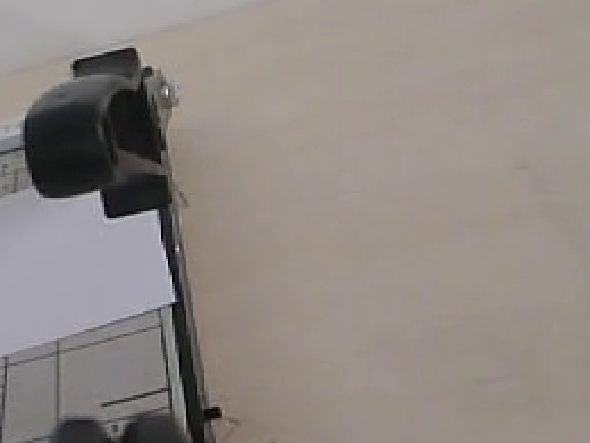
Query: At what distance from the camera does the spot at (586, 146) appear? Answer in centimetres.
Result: 49.4cm
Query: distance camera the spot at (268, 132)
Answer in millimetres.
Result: 553mm
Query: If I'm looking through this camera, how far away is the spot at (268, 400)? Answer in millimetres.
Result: 413mm
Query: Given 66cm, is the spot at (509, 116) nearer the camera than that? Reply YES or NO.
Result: YES
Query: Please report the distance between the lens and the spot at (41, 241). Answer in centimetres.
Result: 45.6cm
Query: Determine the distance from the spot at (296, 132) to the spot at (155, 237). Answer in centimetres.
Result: 13.0cm
